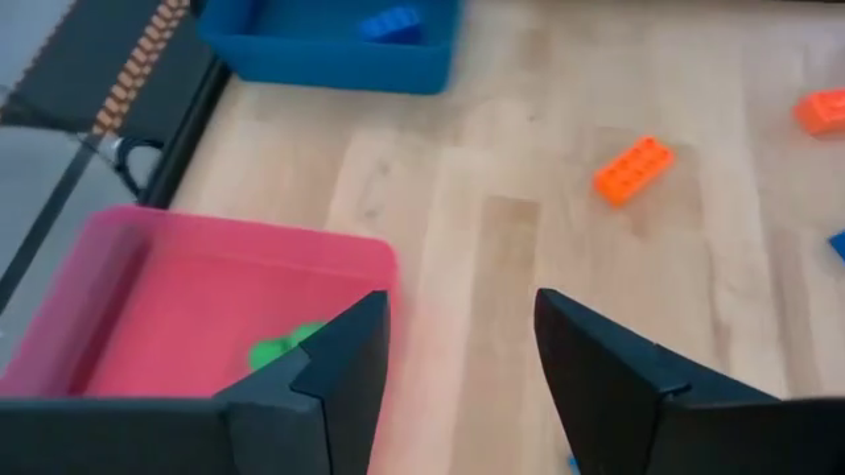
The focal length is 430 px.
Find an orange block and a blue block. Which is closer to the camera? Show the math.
Orange block: at (641, 164), depth ≈ 36.7 cm
Blue block: at (394, 27), depth ≈ 44.4 cm
Compare the depths: 36.7 < 44.4
Closer: orange block
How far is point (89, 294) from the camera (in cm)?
34.2
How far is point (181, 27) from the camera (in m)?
0.497
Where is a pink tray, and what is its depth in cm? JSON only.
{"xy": [180, 285], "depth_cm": 38.1}
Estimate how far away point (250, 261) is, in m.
0.384
